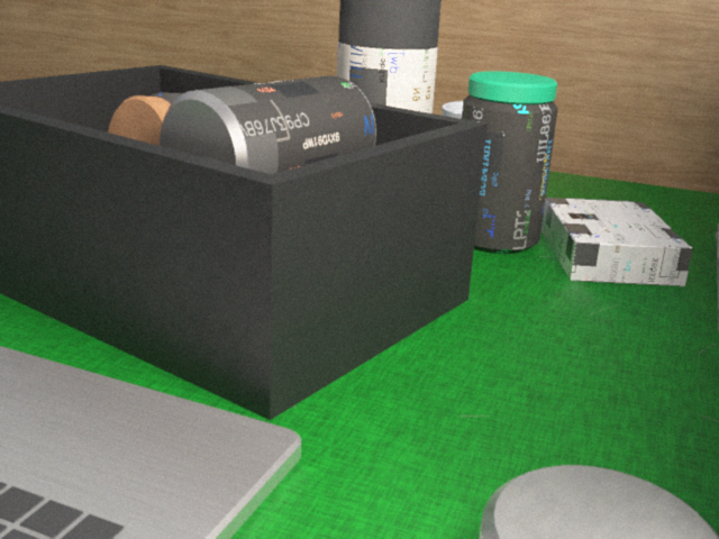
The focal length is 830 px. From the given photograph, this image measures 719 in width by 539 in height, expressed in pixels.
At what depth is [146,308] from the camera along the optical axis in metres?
0.44

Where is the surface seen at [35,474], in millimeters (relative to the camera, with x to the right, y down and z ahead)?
(-132, 84, 337)

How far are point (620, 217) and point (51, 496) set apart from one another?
48.0 centimetres

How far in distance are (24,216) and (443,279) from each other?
0.26m

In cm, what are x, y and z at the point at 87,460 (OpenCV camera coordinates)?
(-11.5, 8.1, 34.8)

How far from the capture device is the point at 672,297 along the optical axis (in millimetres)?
581

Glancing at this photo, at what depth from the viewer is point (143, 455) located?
13.91 inches

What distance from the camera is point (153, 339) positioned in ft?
1.46

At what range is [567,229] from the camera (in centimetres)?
61.6

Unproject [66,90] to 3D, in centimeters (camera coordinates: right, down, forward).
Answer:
(-21.1, -12.9, 59.5)

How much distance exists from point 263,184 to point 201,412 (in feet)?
0.37

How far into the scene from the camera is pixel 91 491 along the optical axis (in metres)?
0.33

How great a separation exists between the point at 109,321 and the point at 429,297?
0.19 metres

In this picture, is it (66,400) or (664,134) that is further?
(664,134)

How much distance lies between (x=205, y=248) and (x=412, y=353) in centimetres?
14.6

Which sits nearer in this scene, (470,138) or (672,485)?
(672,485)

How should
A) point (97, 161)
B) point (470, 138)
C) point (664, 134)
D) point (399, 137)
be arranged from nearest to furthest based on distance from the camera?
1. point (97, 161)
2. point (470, 138)
3. point (399, 137)
4. point (664, 134)

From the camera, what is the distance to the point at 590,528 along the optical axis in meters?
0.29

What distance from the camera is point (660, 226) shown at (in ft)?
2.08

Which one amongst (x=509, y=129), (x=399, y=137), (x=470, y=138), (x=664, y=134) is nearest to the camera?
(x=470, y=138)

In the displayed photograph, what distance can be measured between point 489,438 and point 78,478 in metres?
0.19

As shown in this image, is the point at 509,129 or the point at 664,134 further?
the point at 664,134

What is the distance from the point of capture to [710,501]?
1.191ft
